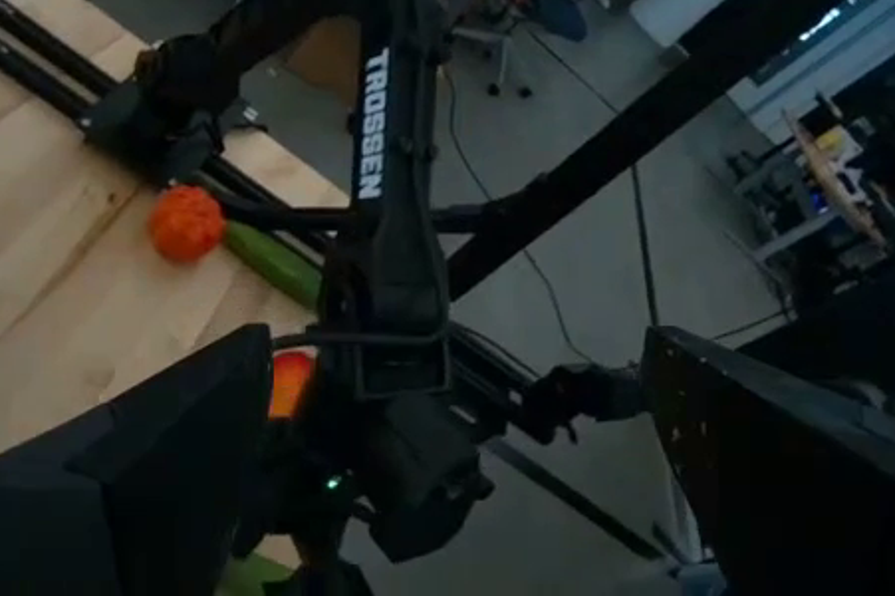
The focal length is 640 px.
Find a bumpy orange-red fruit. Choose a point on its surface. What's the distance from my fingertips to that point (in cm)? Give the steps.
Where the fingertips would meet: at (464, 356), depth ≈ 11.0 cm
Bumpy orange-red fruit: at (187, 219), depth ≈ 65.0 cm
Ahead = object depth − fingertip depth = 65.0 − 11.0 = 54.0 cm
Right of the fingertips ≈ -23.0 cm
Down from the fingertips ≈ -4.4 cm
Straight-line distance = √(ahead² + right² + down²) = √(54.0² + (-23.0)² + (-4.4)²) = 58.9 cm
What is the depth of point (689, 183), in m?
4.833
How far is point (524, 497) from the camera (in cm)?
209.7
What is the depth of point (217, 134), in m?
0.744
